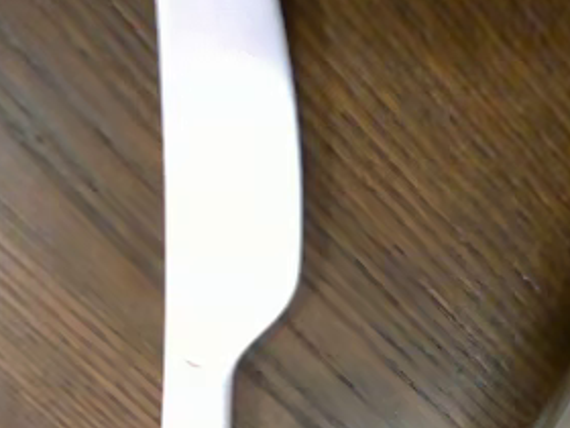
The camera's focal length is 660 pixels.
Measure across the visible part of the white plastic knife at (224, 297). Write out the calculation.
Real size: about 2.2 cm
Opposite edges: (165, 296), (289, 299)
Size in the image = sqrt((289 - 165)^2 + (299 - 296)^2) = 124 px
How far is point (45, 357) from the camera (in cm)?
12.2
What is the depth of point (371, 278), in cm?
11.0
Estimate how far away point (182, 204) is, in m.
0.108
